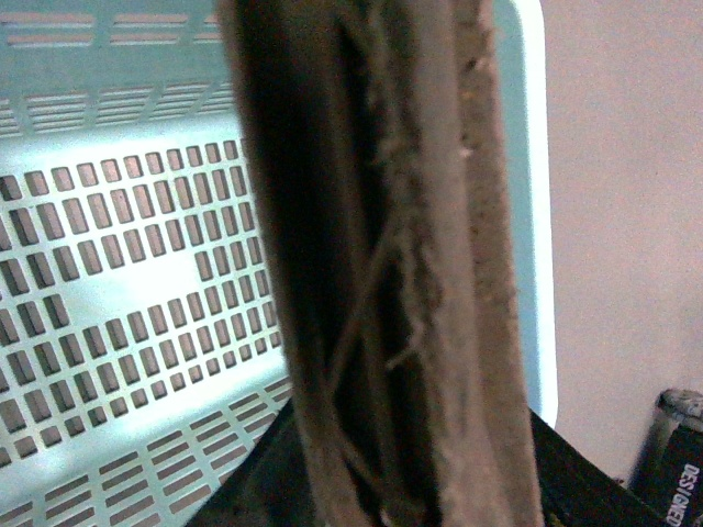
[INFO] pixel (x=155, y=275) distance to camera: 296 mm
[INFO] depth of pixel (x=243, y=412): 323 mm
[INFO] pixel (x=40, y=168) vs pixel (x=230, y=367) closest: pixel (x=40, y=168)
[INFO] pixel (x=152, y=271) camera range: 295 mm
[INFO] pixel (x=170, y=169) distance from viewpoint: 285 mm
